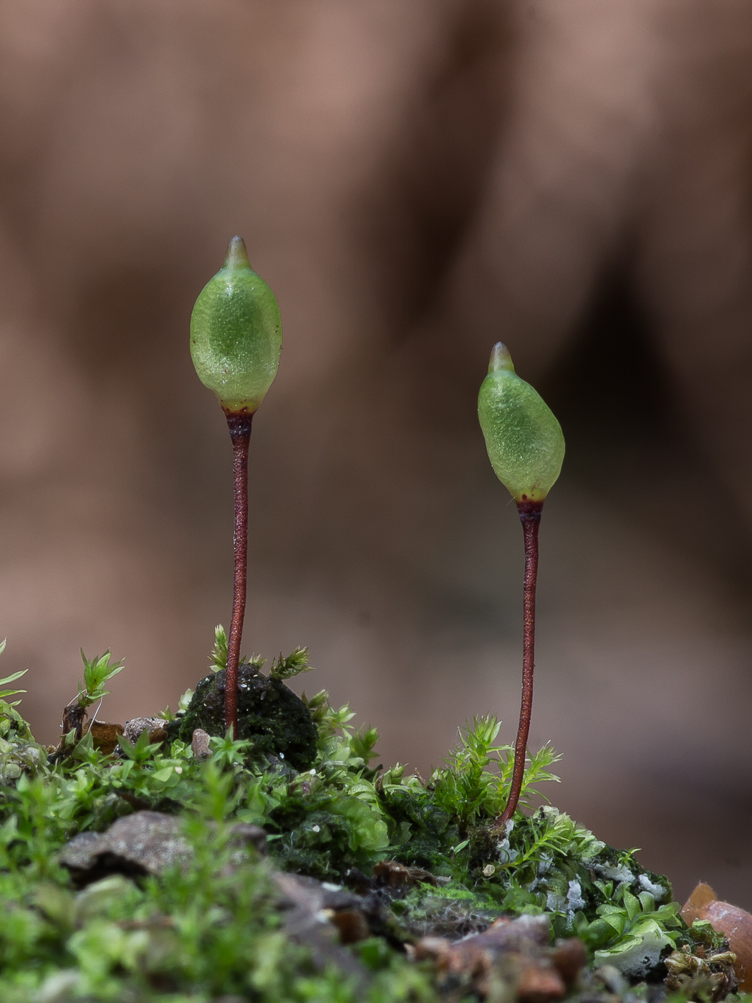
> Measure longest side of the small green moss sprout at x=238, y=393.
1.7cm
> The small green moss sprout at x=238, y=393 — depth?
4.5cm
